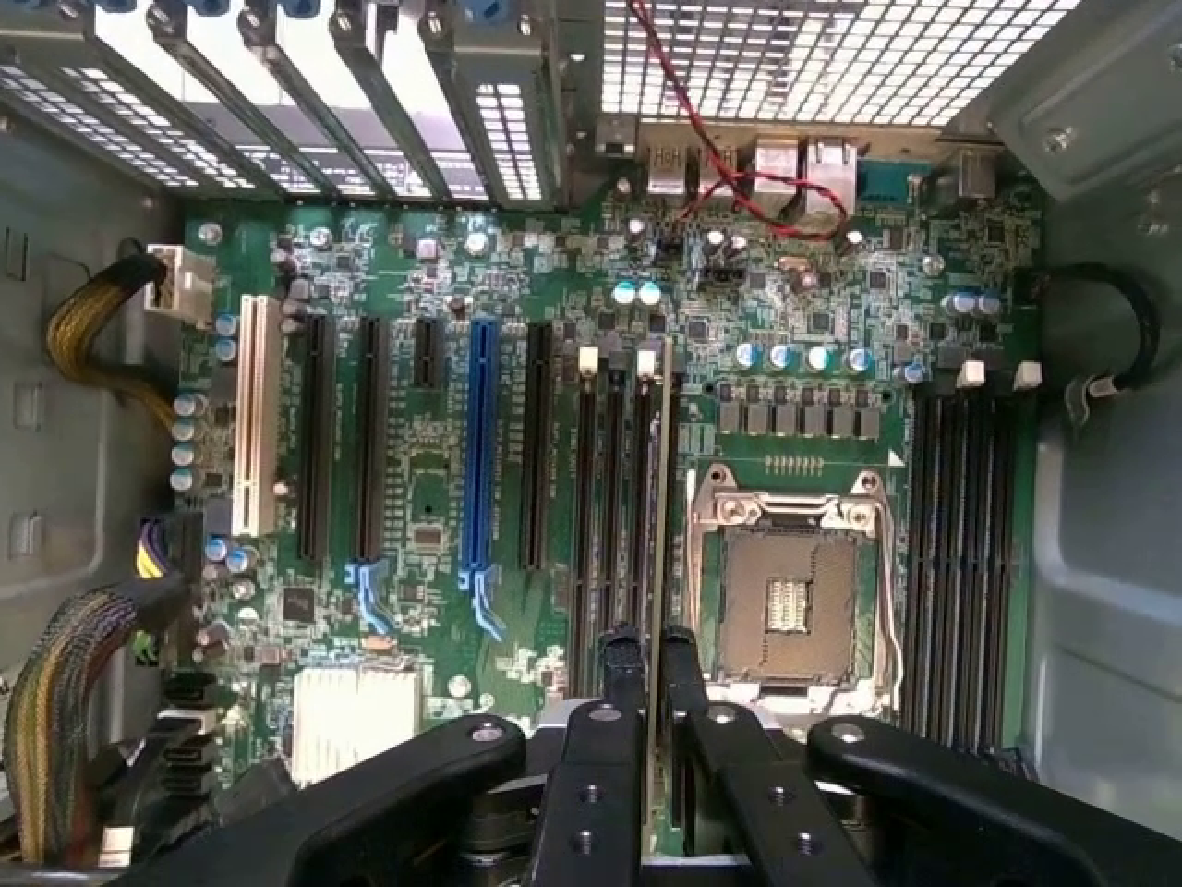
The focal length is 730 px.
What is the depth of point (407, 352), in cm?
27.0
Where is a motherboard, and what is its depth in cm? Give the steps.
Location: (477, 442)
Endpoints: (178, 494), (1032, 448)
Span in the image = sqrt((1032 - 178)^2 + (494 - 448)^2) = 855 px
True span: about 32.0 cm
Depth = focal length * true span / span in the image = 730 * 32.0 / 855 = 27.3 cm
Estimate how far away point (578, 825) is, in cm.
7.9
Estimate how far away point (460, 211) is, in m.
0.271
